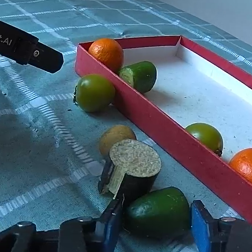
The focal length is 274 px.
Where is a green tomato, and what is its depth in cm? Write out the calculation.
Location: (205, 135)
Opposite edges: (192, 123), (223, 147)
Size in pixels = √((223 − 192)² + (147 − 123)²) = 39 px
Real size ≈ 3.1 cm
Depth = focal length × real size / size in pixels = 274 × 3.1 / 39 = 21.8 cm
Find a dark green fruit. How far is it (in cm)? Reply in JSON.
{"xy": [159, 216], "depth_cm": 14.9}
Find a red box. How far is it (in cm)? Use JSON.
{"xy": [170, 132], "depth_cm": 21.4}
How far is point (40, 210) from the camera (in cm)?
15.3
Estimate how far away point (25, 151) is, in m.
0.18
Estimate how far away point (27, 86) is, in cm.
24.5
